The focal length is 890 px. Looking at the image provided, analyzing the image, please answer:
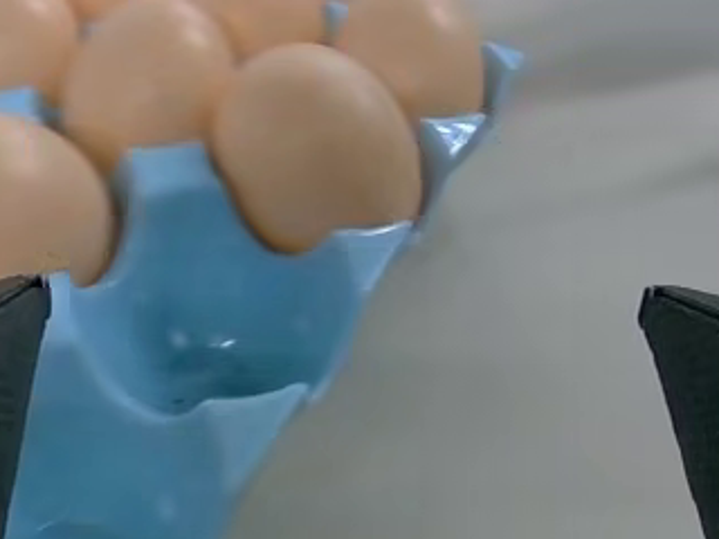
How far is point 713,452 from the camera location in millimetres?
91

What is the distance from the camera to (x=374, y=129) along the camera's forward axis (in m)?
0.176

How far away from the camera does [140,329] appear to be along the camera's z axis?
169mm

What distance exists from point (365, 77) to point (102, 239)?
0.206 feet

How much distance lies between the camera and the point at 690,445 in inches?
3.80

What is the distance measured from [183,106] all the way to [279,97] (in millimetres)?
27

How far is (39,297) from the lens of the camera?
0.098 metres

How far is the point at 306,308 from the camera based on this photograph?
0.173 m

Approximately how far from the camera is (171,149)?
0.178 meters

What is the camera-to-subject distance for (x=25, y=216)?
0.492 feet

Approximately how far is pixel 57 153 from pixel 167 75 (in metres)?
0.038

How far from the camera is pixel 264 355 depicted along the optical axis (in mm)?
175

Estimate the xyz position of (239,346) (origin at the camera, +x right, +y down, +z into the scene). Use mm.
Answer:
(-24, 15, 176)

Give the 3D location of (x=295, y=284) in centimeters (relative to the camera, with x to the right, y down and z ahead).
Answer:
(-1.3, 0.3, 17.5)

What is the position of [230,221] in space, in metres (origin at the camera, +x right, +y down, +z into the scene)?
(-0.026, -0.010, 0.177)
